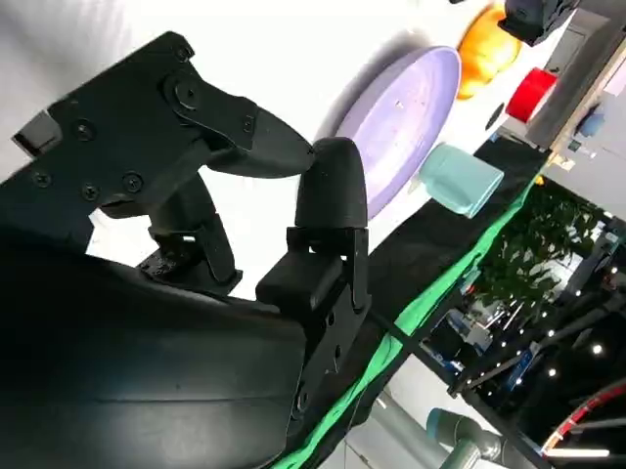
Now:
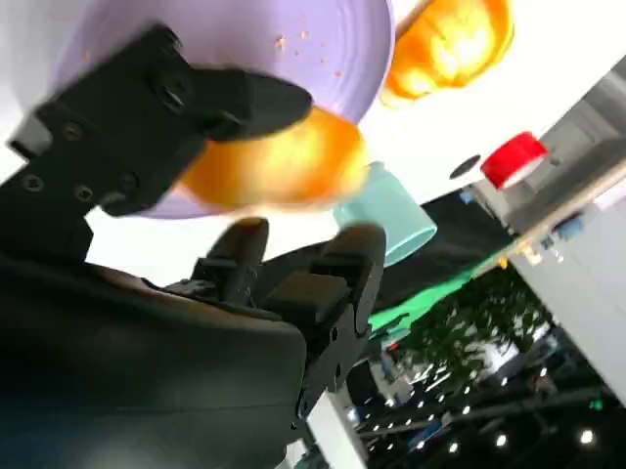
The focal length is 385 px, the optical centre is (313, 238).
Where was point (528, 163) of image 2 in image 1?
[545, 93]
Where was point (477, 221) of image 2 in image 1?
[510, 153]
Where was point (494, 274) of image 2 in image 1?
[532, 193]
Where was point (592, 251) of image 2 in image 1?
[621, 137]
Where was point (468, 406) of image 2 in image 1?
[551, 329]
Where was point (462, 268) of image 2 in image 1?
[513, 197]
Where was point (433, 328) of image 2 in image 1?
[492, 266]
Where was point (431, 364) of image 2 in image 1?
[501, 302]
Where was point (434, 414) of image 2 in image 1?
[521, 349]
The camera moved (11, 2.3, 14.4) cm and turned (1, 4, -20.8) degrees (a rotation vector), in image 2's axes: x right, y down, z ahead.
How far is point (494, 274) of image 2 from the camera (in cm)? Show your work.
Match in image 1: (532, 193)
Lens distortion: small
Corrected for the turn = (532, 193) rotated by (-1, -4, 20.8) degrees = (499, 274)
Parallax in x = 499 - 494 = 5 px, too small to triangulate
Depth ≈ 388.9 cm
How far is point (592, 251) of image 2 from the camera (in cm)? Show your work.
Match in image 1: (621, 137)
Lens distortion: small
Corrected for the turn = (621, 137) rotated by (-1, -4, 20.8) degrees = (592, 254)
Parallax in y = 254 - 251 = 3 px, too small to triangulate
Depth ≈ 208.8 cm
